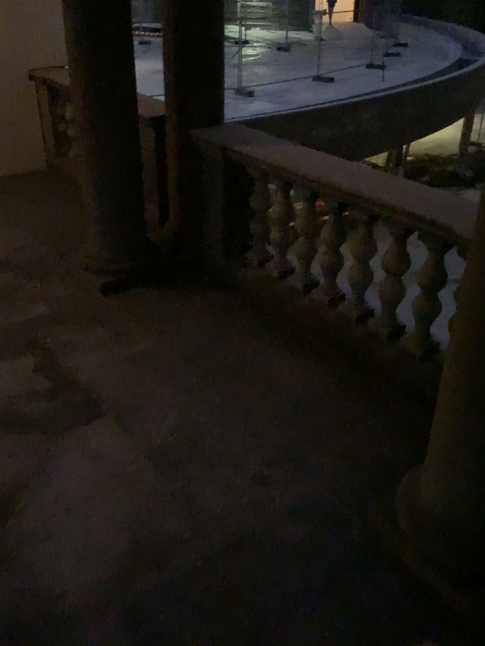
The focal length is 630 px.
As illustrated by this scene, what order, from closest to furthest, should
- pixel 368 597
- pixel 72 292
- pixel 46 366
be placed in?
1. pixel 368 597
2. pixel 46 366
3. pixel 72 292

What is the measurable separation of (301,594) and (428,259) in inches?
68.5

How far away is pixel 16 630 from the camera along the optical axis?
2.15 metres

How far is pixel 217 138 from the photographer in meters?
3.97

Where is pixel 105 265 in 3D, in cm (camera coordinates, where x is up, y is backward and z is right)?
(40, -432, -95)

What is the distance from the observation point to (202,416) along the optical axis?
3160 mm

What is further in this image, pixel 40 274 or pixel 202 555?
pixel 40 274

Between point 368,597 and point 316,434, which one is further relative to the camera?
point 316,434

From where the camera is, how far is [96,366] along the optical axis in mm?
3503

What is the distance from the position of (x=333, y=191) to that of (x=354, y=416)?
3.86ft

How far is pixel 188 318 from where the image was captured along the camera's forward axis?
397 cm

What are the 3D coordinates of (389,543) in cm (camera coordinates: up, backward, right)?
(-85, -245, 56)

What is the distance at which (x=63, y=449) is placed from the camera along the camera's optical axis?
2.92 metres

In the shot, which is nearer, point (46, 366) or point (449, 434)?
point (449, 434)

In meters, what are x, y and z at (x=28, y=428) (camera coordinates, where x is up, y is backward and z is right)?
(-0.51, -3.04, -1.04)

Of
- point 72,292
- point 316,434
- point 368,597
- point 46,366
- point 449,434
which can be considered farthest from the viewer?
point 72,292

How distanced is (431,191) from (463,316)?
1268 mm

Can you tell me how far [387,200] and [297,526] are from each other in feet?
5.08

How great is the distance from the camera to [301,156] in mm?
3613

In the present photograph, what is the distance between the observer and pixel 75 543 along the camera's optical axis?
8.08ft

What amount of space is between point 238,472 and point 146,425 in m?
0.55

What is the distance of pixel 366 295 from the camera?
3509mm

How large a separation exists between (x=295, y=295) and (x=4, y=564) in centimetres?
223
